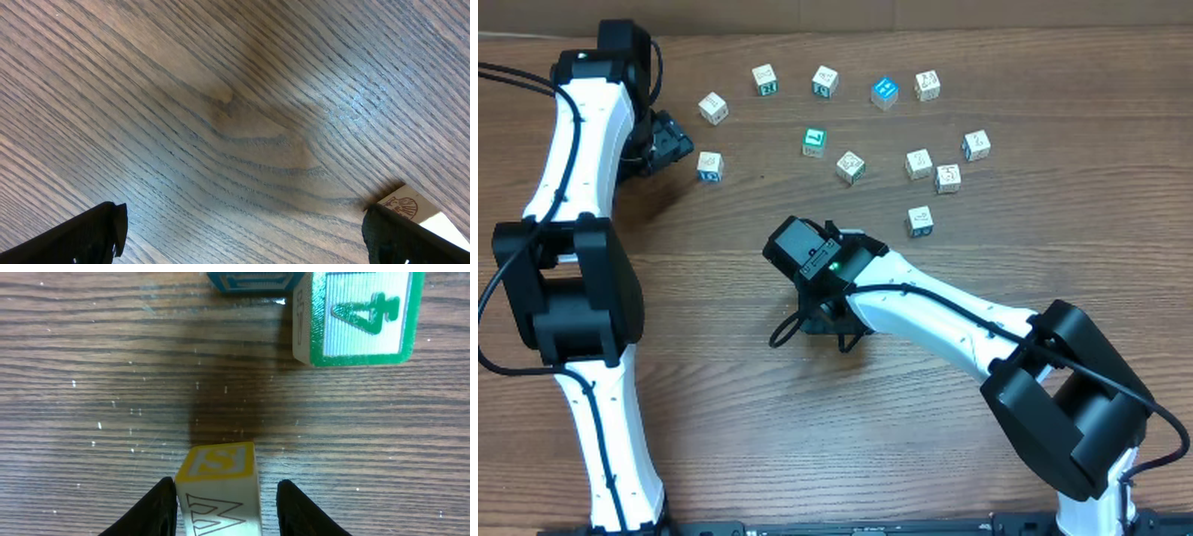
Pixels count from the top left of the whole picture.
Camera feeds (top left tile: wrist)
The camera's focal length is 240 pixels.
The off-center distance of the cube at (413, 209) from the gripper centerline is 3.9 inches to the right.
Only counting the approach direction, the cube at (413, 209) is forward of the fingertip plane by 1.1 inches.
